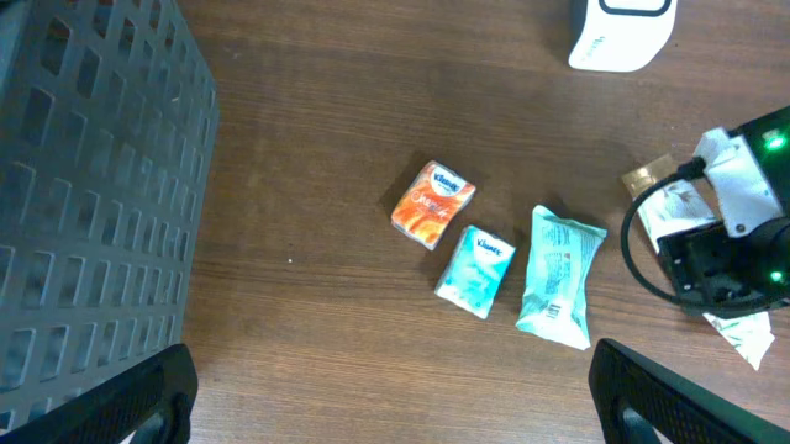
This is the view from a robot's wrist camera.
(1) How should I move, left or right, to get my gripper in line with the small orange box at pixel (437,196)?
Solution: Right
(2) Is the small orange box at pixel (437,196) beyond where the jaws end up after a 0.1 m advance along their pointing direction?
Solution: Yep
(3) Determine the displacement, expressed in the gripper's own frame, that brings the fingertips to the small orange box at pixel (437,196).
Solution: Right: 0.040 m, down: 0.079 m, forward: 0.296 m
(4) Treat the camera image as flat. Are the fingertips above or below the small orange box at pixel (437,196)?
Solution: Below
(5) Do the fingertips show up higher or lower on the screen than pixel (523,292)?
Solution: Lower
